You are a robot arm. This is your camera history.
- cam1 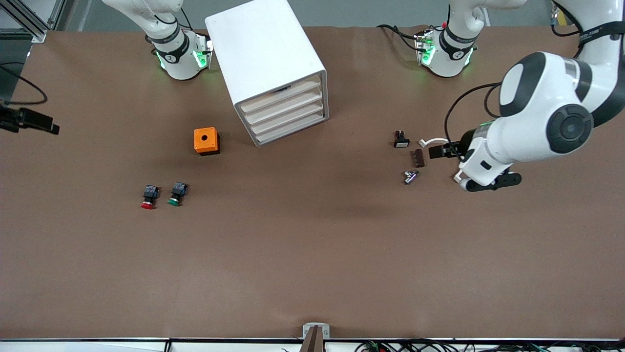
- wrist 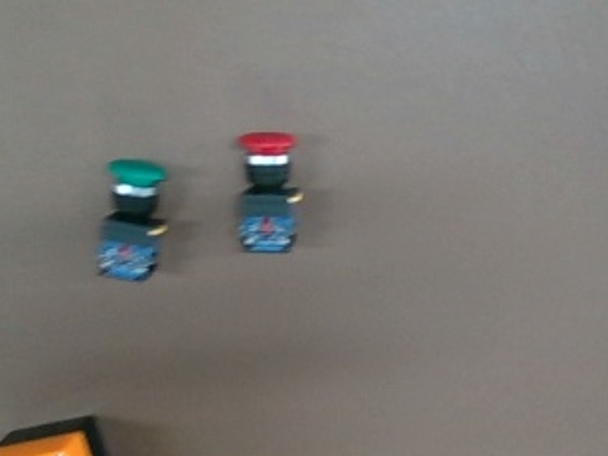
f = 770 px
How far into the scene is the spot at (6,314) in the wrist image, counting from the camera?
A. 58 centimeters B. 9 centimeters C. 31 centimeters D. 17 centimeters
A
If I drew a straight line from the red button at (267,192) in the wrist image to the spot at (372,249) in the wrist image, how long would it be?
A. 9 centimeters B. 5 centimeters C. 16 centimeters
A
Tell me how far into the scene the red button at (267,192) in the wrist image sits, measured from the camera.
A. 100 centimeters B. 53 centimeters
B
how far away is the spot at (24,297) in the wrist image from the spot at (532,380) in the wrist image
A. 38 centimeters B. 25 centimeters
A
